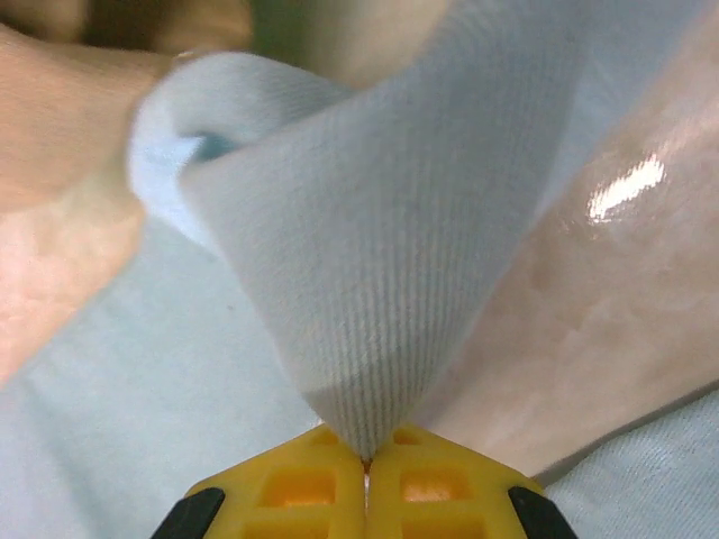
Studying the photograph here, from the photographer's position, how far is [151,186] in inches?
5.25

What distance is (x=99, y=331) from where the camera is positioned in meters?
0.229

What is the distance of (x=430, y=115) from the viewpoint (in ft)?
0.340

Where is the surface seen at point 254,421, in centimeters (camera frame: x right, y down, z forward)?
(-4.8, 6.7, 20.1)

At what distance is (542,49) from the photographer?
4.94 inches

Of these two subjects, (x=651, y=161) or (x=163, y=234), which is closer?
(x=651, y=161)

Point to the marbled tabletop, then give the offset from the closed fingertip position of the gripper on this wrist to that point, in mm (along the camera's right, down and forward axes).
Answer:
(629, 258), offset (83, -40, 43)

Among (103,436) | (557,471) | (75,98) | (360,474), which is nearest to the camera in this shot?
(360,474)

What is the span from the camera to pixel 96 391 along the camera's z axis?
0.237 meters

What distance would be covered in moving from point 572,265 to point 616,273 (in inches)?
0.51

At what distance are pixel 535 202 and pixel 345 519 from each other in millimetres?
113

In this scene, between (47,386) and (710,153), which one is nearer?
(710,153)

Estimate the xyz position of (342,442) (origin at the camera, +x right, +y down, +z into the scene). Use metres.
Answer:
(-0.003, 0.030, 0.079)

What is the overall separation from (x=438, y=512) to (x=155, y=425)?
0.207m

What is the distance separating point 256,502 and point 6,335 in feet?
0.905

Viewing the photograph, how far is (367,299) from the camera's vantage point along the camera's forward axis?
8.5cm

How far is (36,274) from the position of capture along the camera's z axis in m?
0.239

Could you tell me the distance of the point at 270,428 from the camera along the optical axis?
198 mm
